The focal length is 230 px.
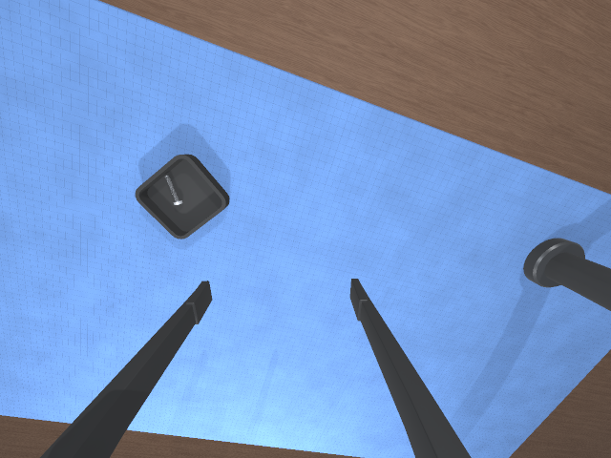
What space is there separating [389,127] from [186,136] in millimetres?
282

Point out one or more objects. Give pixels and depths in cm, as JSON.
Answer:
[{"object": "bolt", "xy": [173, 192], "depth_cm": 31.9}]

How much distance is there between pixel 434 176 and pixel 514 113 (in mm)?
1085

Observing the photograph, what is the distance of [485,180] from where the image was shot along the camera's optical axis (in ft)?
1.154

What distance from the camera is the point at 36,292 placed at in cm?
37.0

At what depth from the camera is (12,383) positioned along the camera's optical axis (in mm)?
429

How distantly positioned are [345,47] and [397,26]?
8.47 inches

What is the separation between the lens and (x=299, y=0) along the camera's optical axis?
834 mm

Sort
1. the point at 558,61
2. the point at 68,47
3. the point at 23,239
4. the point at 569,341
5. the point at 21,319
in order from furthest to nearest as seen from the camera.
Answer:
1. the point at 558,61
2. the point at 569,341
3. the point at 21,319
4. the point at 23,239
5. the point at 68,47

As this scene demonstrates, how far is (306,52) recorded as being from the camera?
2.914ft

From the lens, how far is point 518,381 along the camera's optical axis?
512mm

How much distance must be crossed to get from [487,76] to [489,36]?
141 mm

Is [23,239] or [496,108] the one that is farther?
[496,108]

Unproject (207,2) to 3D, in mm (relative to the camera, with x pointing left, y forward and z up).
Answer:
(357, 821, 826)

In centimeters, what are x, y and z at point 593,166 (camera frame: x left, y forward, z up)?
(-142.3, 111.3, 30.9)

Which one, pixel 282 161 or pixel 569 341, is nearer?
pixel 282 161

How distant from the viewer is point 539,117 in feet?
3.354

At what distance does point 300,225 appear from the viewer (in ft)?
1.175
